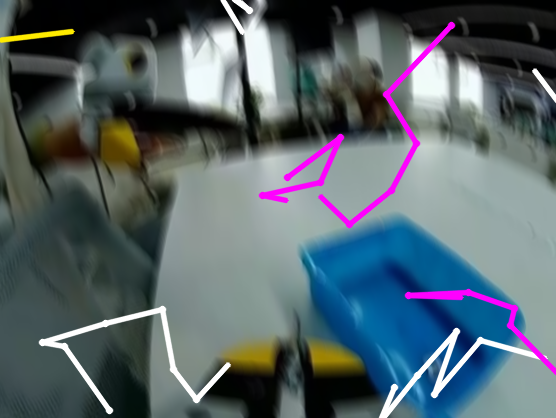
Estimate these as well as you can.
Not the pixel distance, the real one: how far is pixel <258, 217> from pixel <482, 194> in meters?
0.474 metres
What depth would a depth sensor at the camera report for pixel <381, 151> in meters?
0.679 metres
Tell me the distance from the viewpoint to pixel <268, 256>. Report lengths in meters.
0.283 metres
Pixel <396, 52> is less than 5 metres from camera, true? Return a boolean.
true
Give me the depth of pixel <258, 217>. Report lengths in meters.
0.372 metres
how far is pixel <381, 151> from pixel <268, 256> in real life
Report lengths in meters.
0.568 metres
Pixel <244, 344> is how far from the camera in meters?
0.178 metres
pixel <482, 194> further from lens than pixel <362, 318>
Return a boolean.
true
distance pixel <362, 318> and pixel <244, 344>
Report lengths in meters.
0.105 metres
